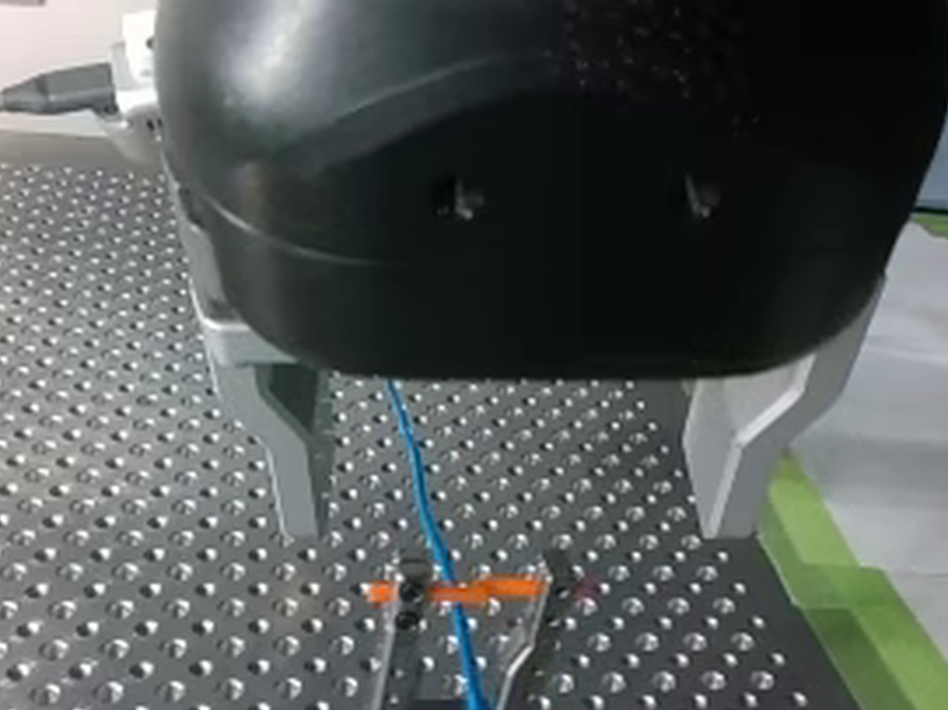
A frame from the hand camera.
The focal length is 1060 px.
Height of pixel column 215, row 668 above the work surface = 0.000 meters
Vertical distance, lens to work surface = 0.286 meters
